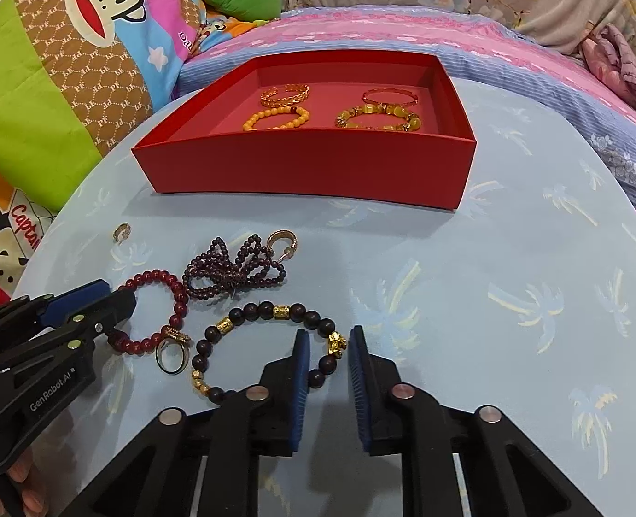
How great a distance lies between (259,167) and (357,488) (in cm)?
17.9

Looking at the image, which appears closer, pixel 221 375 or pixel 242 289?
pixel 221 375

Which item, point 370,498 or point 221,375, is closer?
point 370,498

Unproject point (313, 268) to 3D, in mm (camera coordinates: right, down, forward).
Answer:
(-2, 5, 152)

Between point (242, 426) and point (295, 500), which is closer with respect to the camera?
point (242, 426)

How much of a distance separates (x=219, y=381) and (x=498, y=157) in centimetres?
25.6

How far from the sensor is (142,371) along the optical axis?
12.6 cm

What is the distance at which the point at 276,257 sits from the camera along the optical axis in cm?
15.9

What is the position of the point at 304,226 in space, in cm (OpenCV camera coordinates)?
(-0.8, -1.9, 17.1)

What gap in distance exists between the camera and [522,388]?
0.096 metres

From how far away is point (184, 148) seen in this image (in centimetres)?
16.9

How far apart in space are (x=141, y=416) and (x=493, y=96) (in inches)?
18.61

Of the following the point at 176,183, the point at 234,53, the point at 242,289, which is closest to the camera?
the point at 242,289

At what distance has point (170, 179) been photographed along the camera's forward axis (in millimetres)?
198

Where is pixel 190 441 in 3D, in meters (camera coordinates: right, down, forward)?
(-0.035, 0.049, 0.060)

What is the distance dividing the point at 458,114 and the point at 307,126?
5.53 inches

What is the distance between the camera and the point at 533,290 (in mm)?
123

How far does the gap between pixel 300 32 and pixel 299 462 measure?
0.702 meters

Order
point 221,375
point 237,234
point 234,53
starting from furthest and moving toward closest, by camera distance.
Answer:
point 234,53 > point 237,234 > point 221,375

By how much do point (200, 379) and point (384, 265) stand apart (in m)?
0.109

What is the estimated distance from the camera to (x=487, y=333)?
116mm

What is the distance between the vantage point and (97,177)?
0.276 m

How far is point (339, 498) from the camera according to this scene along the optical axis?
0.274 feet
